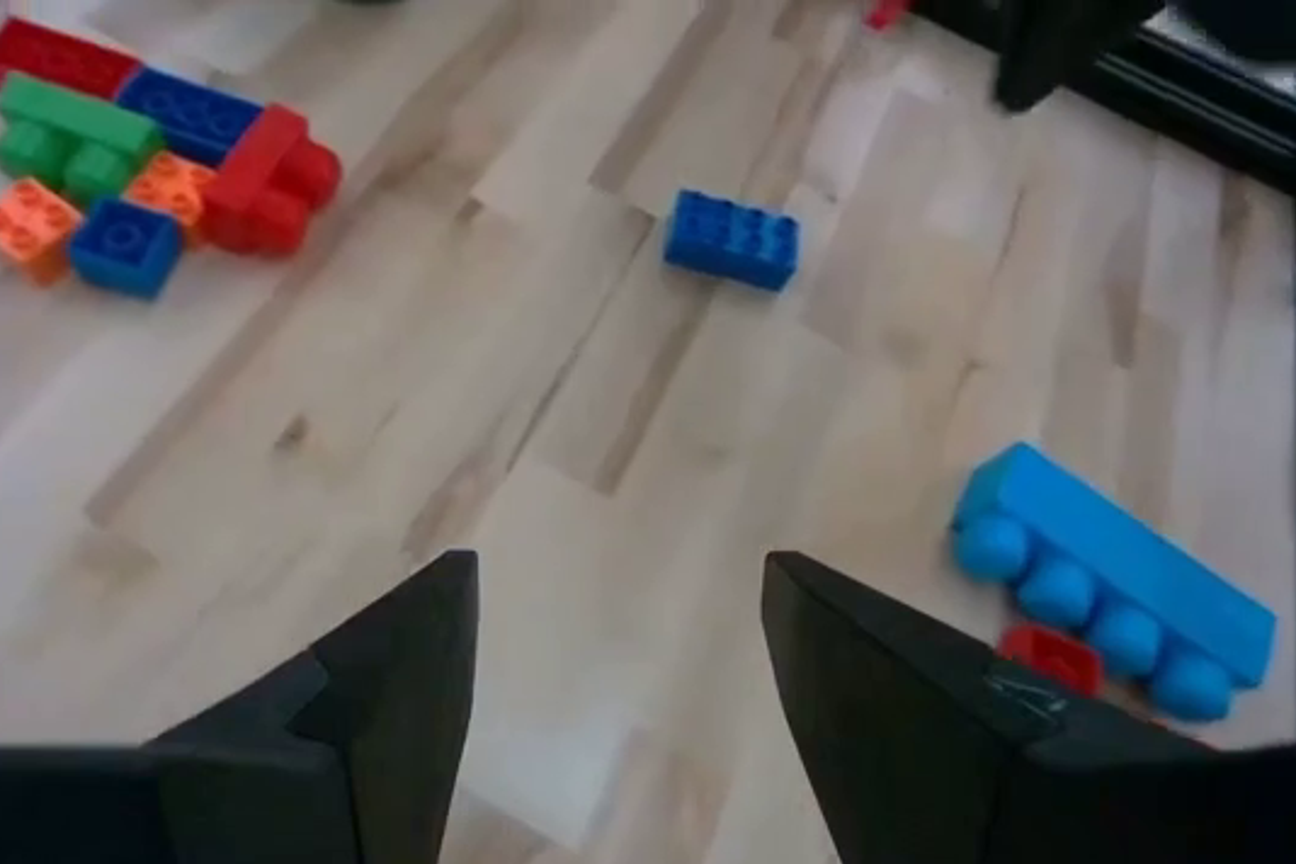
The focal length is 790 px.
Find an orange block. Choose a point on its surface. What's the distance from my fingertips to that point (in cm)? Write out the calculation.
Where the fingertips would meet: at (626, 581), depth ≈ 11.0 cm
Orange block: at (25, 226), depth ≈ 31.4 cm
Ahead = object depth - fingertip depth = 31.4 - 11.0 = 20.4 cm
Right of the fingertips ≈ -22.3 cm
Down from the fingertips ≈ -10.7 cm
Distance = √(ahead² + right² + down²) = √(20.4² + (-22.3)² + (-10.7)²) = 32.1 cm
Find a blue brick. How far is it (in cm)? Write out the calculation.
Position in the image: (1180, 632)
Opposite edges: (1085, 624), (1150, 530)
Size in pixels = √((1150 - 1085)² + (624 - 530)²) = 114 px
Real size ≈ 5.0 cm
Depth = focal length · real size / size in pixels = 790 · 5.0 / 114 = 34.6 cm
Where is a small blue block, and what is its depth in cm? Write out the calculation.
Position in the image: (127, 241)
Opposite edges: (112, 291), (138, 207)
Size in pixels = √((138 - 112)² + (291 - 207)²) = 88 px
Real size ≈ 3.8 cm
Depth = focal length · real size / size in pixels = 790 · 3.8 / 88 = 34.1 cm
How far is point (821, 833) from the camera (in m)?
0.290
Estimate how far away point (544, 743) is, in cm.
28.6
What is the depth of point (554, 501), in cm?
32.9
